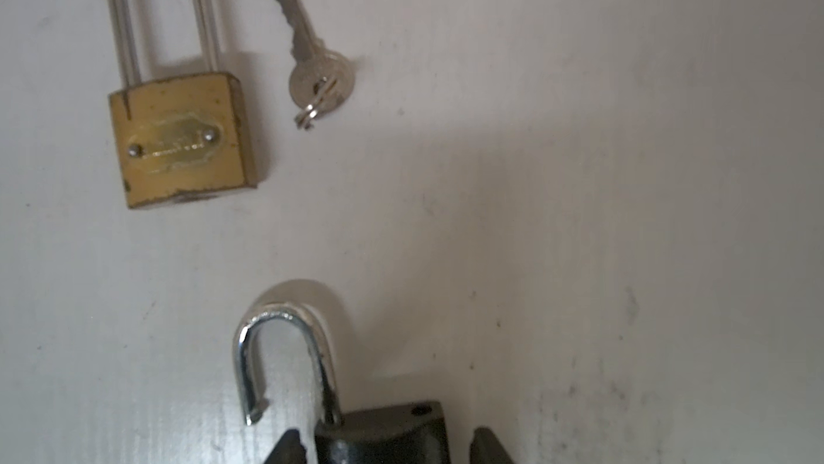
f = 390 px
A graduated filter darkens the photo progressively toward its bottom edge. Which of the silver steel shackle near [290, 312] or the padlock near [184, 151] gets darkened more?
A. the silver steel shackle
B. the padlock
A

Filling the blank in 'the key near [322, 90] is to the ___ of the padlock near [184, 151]', which word makes it false, right or left?
A. right
B. left
B

